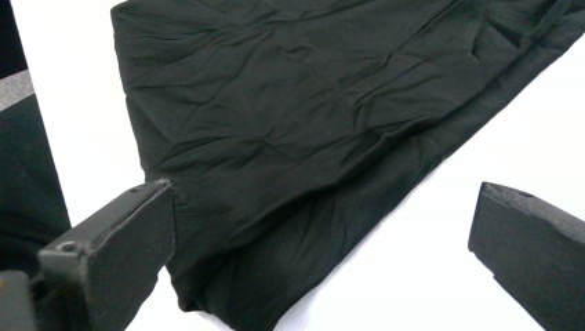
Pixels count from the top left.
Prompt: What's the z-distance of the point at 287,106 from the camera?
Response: 15.5 cm

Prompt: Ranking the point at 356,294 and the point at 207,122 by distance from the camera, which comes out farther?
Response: The point at 207,122

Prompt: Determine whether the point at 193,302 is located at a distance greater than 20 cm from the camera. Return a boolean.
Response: False

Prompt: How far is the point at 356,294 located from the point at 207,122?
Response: 10.6 cm

